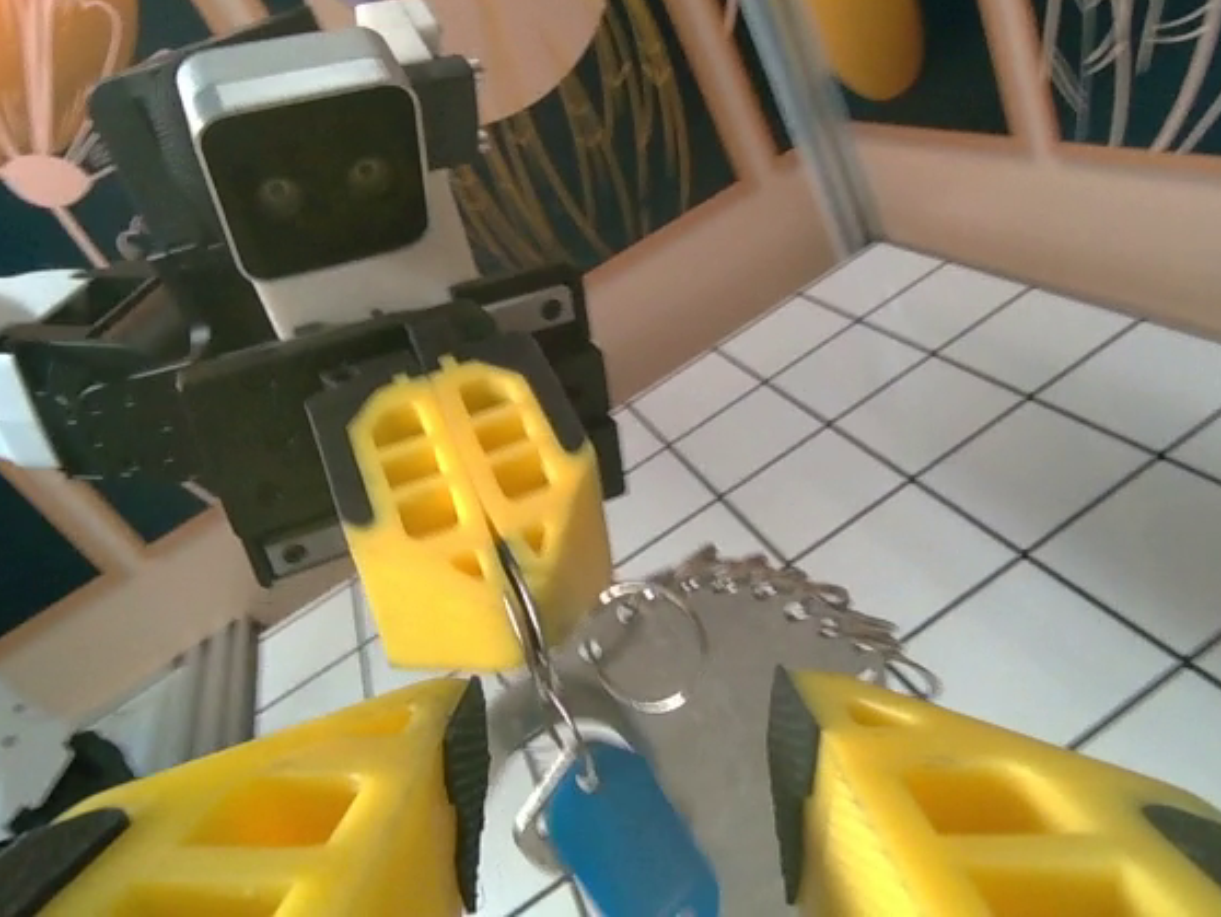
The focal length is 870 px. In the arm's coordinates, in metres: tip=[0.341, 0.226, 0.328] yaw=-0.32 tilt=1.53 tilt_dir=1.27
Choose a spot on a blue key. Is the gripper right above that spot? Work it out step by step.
Blue key: pixel (618, 834)
Going straight down, the gripper lands: below the picture
Offset right in the picture ≈ -0.024 m
Offset up in the picture ≈ 0.025 m
Picture right, in the arm's axes = (cos(yaw), sin(yaw)) = (cos(-0.32), sin(-0.32)) = (0.949, -0.315)
Picture up, in the arm's axes = (-sin(yaw), cos(yaw)) = (0.315, 0.949)
Move = offset right · picture right + offset up · picture up = -0.024 · (0.949, -0.315) + 0.025 · (0.315, 0.949) = (-0.015, 0.031) m
Goal = tip + move = (0.341, 0.226) + (-0.015, 0.031) = (0.326, 0.257) m
Length of the move = √((-0.015)² + 0.031²) = 0.034 m
Lined up (within 0.02 m)? 0.034 ≥ 0.02, so no
